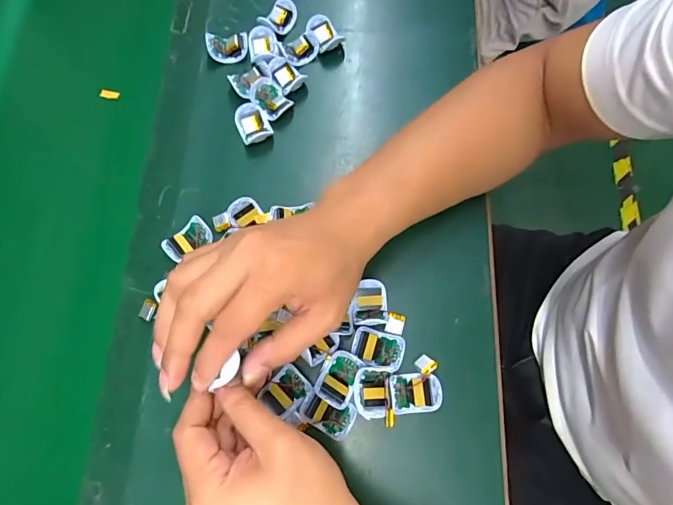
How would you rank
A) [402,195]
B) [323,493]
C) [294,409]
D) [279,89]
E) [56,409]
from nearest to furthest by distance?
[323,493], [402,195], [294,409], [279,89], [56,409]

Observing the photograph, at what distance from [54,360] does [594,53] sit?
96.8 cm

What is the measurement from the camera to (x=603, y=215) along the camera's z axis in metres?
1.25

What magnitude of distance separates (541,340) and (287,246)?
32.6 cm

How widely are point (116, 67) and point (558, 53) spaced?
739 millimetres

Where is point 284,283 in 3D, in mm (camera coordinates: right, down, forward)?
(-31, 18, 248)

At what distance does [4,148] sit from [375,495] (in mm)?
878

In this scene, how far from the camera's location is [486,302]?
379mm

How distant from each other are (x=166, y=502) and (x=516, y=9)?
849 millimetres

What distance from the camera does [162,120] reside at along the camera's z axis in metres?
0.45

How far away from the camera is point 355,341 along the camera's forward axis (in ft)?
1.15

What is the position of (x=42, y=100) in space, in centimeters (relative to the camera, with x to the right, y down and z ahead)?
(-54.0, -27.8, 76.6)

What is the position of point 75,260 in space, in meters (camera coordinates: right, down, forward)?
(-0.555, 0.018, 0.890)

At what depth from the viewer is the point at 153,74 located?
0.80 m

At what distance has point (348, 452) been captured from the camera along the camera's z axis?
360 millimetres

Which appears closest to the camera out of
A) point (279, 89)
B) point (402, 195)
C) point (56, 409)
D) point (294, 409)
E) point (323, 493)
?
point (323, 493)

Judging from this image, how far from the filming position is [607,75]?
0.969 ft

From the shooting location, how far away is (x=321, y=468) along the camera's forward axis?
0.25m

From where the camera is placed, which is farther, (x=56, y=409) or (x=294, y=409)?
(x=56, y=409)

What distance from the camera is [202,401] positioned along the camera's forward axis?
0.853ft

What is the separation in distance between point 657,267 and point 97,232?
95.8 cm

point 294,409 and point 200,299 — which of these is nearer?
point 200,299
